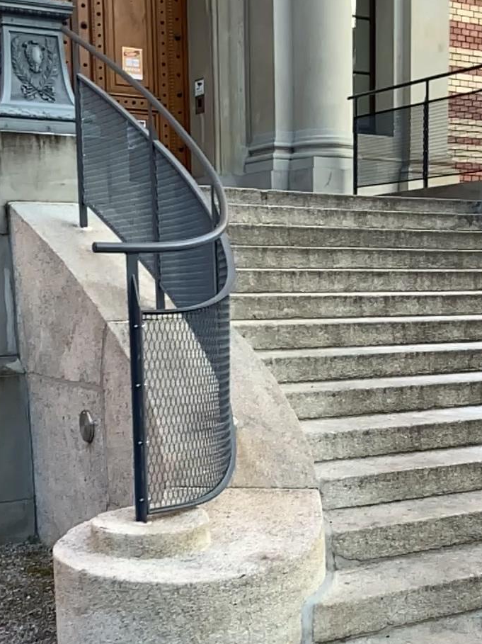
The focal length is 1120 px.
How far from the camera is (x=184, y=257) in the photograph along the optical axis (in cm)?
387

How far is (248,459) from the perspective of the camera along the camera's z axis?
4352mm

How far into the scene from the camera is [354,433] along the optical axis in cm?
492

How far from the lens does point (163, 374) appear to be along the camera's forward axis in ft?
12.5

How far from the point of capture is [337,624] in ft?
12.2

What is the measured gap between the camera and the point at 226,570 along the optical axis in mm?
3454

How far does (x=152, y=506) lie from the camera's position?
3897mm

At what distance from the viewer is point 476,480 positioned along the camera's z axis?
478cm

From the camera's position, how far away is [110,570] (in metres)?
3.37
